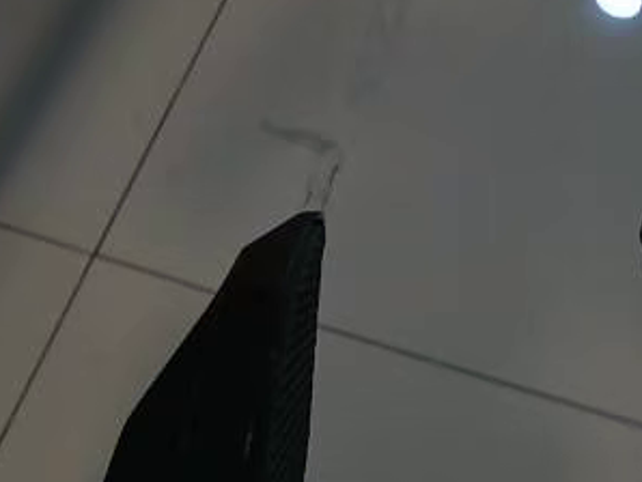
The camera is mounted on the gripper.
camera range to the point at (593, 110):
850 millimeters
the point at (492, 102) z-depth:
854 millimeters
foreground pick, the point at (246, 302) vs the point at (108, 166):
The point at (246, 302)
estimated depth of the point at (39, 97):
860 millimeters
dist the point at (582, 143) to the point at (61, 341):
508 millimeters
